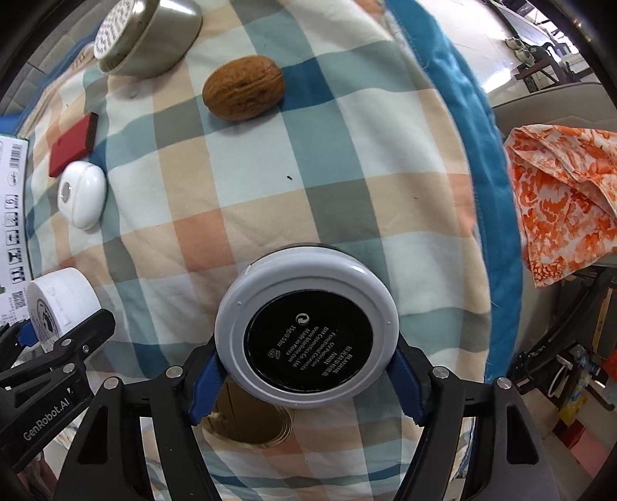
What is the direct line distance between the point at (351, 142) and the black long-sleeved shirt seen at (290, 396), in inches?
Black long-sleeved shirt not visible.
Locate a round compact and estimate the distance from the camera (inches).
(306, 333), 3.5 inches
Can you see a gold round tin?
Yes.
